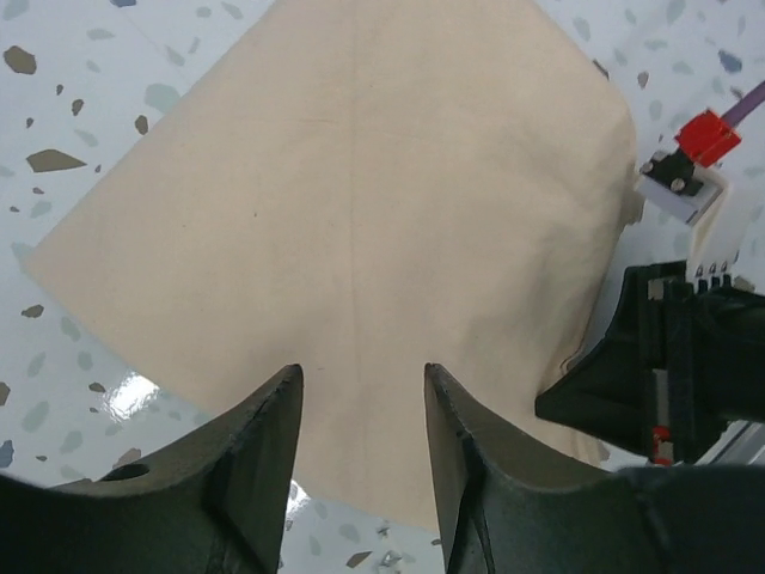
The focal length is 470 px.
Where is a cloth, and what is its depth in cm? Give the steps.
Pixel: (384, 194)
Edges: (213, 69), (597, 448)
Apparent size = √((597 − 213)² + (448 − 69)²) = 540 px
Real size ≈ 36.4 cm
Distance = focal length × real size ÷ apparent size = 470 × 36.4 ÷ 540 = 31.7 cm
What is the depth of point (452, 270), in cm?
31.3
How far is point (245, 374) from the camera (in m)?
0.300
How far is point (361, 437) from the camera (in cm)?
31.1
